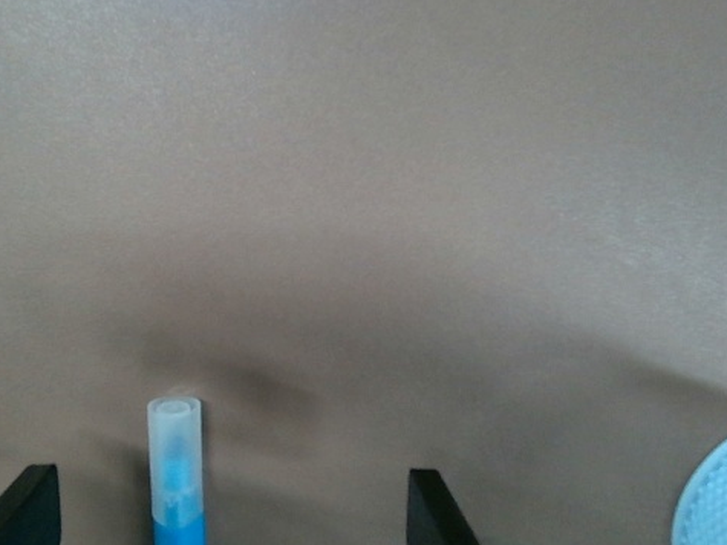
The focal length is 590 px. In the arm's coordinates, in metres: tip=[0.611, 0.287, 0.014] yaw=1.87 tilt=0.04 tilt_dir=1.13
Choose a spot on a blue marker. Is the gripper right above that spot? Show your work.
Blue marker: at (175, 417)
Where the gripper would land: (241, 454)
Error right in the image ≈ -0.018 m
Error up in the image ≈ 0.015 m
Image right, in the arm's axes = (cos(yaw), sin(yaw)) = (cos(1.87), sin(1.87)) = (-0.295, 0.956)
Image up, in the arm's axes = (-sin(yaw), cos(yaw)) = (-0.956, -0.295)
Move = error right × image right + error up × image up = -0.018 × (-0.295, 0.956) + 0.015 × (-0.956, -0.295) = (-0.009, -0.022) m
New position = tip + move = (0.611, 0.287) + (-0.009, -0.022) = (0.602, 0.265) m
Distance to move = √((-0.009)² + (-0.022)²) = 0.024 m
Lined up (within 0.02 m)? 0.024 ≥ 0.02, so no
